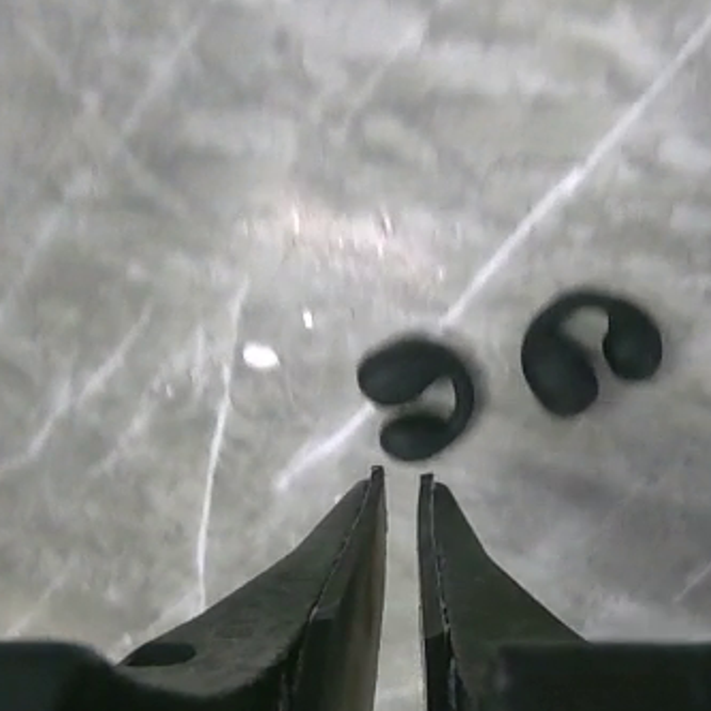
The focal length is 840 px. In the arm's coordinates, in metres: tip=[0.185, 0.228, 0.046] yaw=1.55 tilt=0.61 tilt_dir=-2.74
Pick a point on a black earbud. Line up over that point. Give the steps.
Black earbud: at (558, 370)
Spot straight below the gripper: (449, 436)
Gap right in the image ~ 0.023 m
Gap up in the image ~ 0.017 m
Image right, in the arm's axes = (cos(yaw), sin(yaw)) = (cos(1.55), sin(1.55)) = (0.021, 1.000)
Image up, in the arm's axes = (-sin(yaw), cos(yaw)) = (-1.000, 0.021)
Move = gap right * image right + gap up * image up = 0.023 * (0.021, 1.000) + 0.017 * (-1.000, 0.021) = (-0.017, 0.023) m
New position = tip + move = (0.185, 0.228) + (-0.017, 0.023) = (0.168, 0.251) m
Length of the move = sqrt((-0.017)**2 + 0.023**2) = 0.029 m
Lined up already (within 0.02 m)? 0.029 >= 0.02, so no
